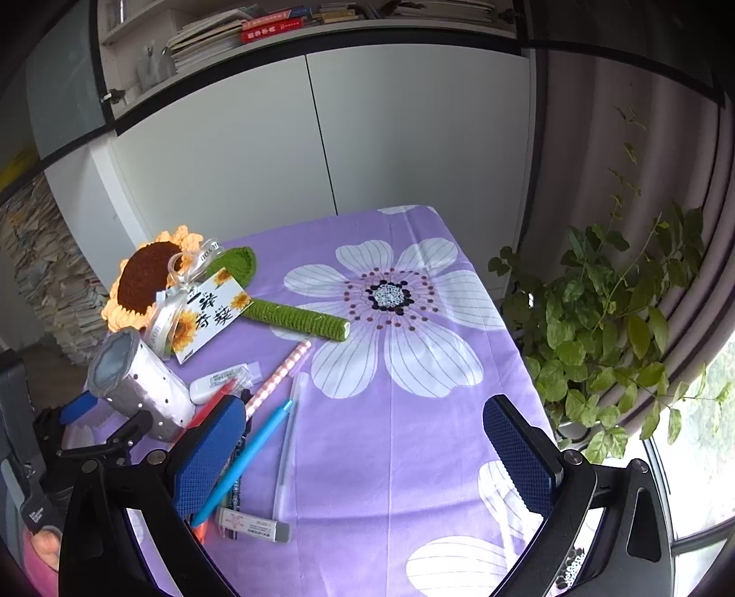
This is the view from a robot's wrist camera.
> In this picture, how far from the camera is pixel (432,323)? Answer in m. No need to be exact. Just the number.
0.28
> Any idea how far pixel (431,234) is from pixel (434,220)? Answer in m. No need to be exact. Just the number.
0.05
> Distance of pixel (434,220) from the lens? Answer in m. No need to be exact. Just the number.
0.41
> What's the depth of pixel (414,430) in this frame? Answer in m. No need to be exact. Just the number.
0.21
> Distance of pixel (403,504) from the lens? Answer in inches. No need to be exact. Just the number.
7
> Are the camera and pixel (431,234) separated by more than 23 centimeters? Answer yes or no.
yes
